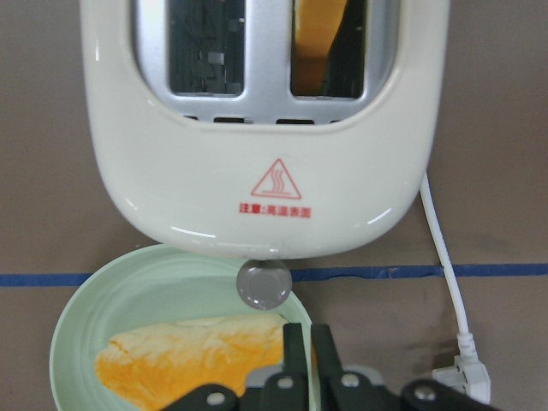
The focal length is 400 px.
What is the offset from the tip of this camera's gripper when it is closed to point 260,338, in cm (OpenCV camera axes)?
(-2.4, 3.5, 11.8)

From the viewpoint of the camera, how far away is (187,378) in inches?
10.42

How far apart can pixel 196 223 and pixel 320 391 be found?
6.9 centimetres

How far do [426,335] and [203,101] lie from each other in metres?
0.270

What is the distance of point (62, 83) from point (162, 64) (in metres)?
0.190

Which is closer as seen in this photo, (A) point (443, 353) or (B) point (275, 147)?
(B) point (275, 147)

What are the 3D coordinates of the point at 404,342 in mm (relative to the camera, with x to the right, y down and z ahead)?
(101, 112, 317)

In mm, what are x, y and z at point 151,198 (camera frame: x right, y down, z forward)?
(-45, -2, 140)

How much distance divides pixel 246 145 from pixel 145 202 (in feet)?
0.135

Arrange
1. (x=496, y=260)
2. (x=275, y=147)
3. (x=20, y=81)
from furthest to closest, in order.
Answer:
(x=496, y=260)
(x=20, y=81)
(x=275, y=147)

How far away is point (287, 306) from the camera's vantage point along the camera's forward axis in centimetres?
29.5

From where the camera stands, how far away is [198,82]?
16.3 centimetres

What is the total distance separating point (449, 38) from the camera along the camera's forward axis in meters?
0.287

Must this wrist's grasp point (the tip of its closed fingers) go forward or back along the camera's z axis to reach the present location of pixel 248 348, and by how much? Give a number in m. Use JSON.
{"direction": "forward", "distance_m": 0.113}

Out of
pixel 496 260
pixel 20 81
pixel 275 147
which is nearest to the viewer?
pixel 275 147

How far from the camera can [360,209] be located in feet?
0.469

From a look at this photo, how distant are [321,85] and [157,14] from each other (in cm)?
6.6

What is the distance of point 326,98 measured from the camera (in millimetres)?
143

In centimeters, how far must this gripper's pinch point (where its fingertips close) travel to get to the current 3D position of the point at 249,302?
3.2

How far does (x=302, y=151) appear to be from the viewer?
0.139 metres

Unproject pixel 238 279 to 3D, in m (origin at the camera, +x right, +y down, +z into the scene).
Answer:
(-0.018, 0.034, 0.174)

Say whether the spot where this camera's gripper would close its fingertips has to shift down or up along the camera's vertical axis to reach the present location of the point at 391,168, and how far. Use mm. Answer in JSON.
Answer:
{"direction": "up", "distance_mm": 72}

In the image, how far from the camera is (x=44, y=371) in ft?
1.022

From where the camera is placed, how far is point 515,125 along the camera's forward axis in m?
0.297

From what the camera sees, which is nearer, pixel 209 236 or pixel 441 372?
pixel 209 236

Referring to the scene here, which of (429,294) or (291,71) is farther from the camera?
(429,294)

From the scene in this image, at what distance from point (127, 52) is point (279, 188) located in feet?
0.226
